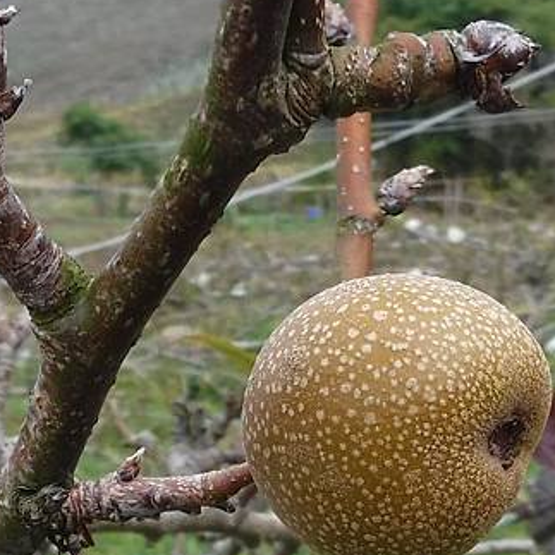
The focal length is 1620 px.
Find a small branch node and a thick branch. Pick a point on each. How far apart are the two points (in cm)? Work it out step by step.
Small branch node: at (492, 62), depth ~ 26.0 cm
Thick branch: at (157, 239), depth ~ 27.0 cm
Difference across the image ~ 6.1 cm
Depth difference = 27.0 - 26.0 = 1.0 cm
Straight-line distance = sqrt(difference across the image**2 + depth difference**2) = sqrt(6.1**2 + 1.0**2) = 6.2 cm
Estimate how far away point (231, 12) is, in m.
0.24
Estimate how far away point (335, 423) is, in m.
0.34
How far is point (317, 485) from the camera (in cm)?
34.0
